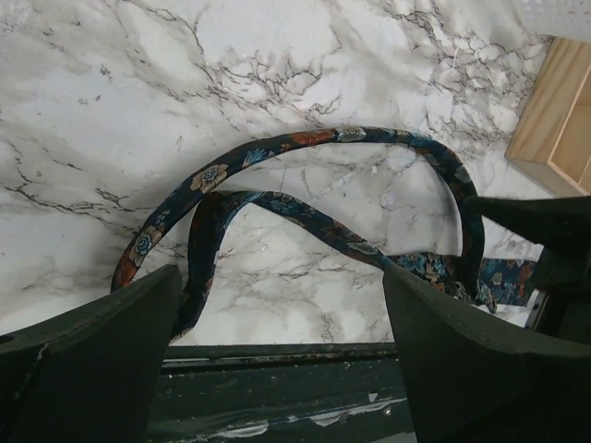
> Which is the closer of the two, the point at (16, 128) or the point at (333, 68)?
The point at (16, 128).
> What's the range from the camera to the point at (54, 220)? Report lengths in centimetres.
20 cm.
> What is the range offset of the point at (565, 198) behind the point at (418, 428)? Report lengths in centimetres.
15 cm.
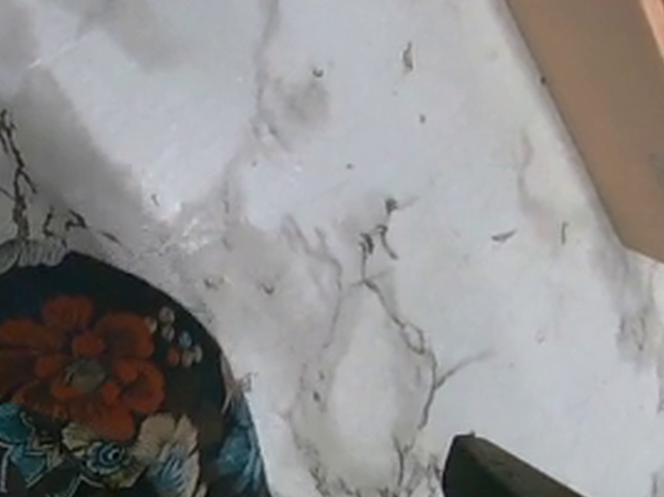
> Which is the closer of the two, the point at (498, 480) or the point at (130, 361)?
The point at (498, 480).
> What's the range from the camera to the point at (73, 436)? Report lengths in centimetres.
16 cm.
